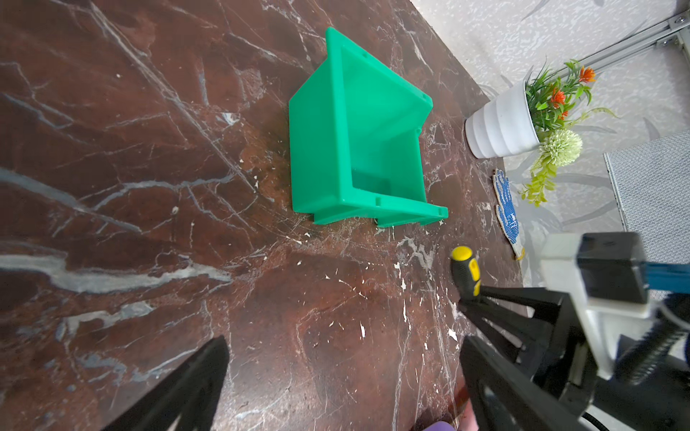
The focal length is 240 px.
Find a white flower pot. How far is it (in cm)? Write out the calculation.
Pixel: (499, 129)
Edges: (493, 100), (506, 155)
Size in pixels = √((506 − 493)² + (155 − 100)²) = 57 px
Physical size ≈ 10.7 cm
Distance from the camera = focal length × physical size ÷ size in pixels = 240 × 10.7 ÷ 57 = 45.1 cm
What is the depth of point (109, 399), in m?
0.124
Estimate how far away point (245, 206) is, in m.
0.187
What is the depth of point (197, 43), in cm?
18.4
